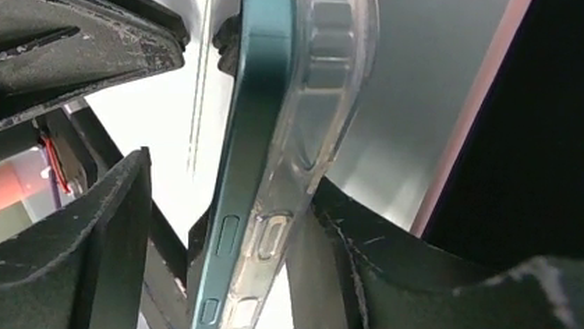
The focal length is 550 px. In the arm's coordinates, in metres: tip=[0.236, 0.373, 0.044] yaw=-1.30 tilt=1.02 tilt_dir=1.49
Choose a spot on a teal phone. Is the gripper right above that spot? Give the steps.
Teal phone: pixel (258, 95)
Where the gripper would land: (288, 126)
Offset right in the picture: about 0.046 m, after correcting for the viewing angle (in raw pixels, the point is left of the landing spot)
Offset up in the picture: about 0.055 m
Picture right, in the arm's axes = (cos(yaw), sin(yaw)) = (cos(-1.30), sin(-1.30)) = (0.267, -0.964)
Picture up, in the arm's axes = (-sin(yaw), cos(yaw)) = (0.964, 0.267)
Move = offset right * picture right + offset up * picture up = 0.046 * (0.267, -0.964) + 0.055 * (0.964, 0.267) = (0.065, -0.030) m
Goal = tip + move = (0.236, 0.373) + (0.065, -0.030) = (0.301, 0.343) m
Length of the move = sqrt(0.065^2 + (-0.030)^2) = 0.072 m
Lined up (within 0.02 m)? 0.072 >= 0.02, so no
